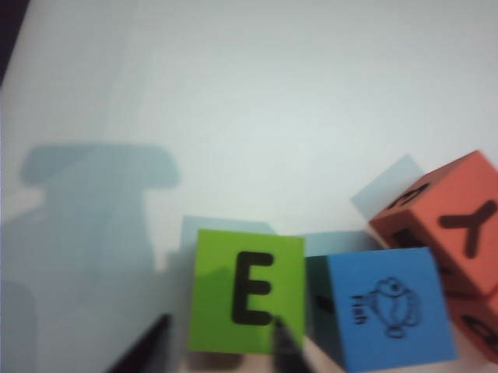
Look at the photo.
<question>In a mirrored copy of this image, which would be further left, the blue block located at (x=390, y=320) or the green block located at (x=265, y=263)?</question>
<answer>the blue block</answer>
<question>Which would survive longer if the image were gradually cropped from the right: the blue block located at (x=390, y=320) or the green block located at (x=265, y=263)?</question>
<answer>the green block</answer>
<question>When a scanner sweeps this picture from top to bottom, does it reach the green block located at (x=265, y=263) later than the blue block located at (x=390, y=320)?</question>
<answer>no</answer>
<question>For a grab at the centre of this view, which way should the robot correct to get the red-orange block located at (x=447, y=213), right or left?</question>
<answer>right</answer>
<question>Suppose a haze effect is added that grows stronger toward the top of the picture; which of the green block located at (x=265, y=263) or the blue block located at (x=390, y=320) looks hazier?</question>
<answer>the green block</answer>
